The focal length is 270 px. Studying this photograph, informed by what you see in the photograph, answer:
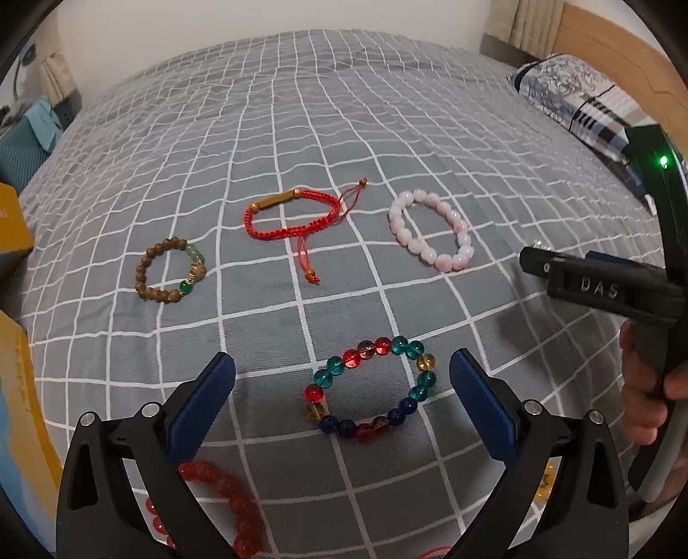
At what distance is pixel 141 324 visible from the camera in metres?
0.143

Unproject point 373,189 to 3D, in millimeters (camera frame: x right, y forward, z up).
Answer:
(27, 221, 82)

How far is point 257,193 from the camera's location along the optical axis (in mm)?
211

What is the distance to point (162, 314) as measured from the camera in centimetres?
14.8

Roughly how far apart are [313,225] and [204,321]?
98mm

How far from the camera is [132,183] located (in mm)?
232

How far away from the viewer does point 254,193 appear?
0.211m

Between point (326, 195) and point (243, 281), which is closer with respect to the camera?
point (243, 281)

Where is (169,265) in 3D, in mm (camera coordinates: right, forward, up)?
(-130, 168, 13)

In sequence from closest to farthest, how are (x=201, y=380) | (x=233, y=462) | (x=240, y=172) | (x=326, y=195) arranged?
(x=201, y=380) → (x=233, y=462) → (x=326, y=195) → (x=240, y=172)

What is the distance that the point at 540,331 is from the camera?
152 mm

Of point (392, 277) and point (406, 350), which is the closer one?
point (406, 350)

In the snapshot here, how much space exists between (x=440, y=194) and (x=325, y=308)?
0.152m

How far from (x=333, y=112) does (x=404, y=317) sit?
0.331 metres

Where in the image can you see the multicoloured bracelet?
(371, 396)

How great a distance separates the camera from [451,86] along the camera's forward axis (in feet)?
1.616

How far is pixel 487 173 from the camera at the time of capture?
0.250 meters

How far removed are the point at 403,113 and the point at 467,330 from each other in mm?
364
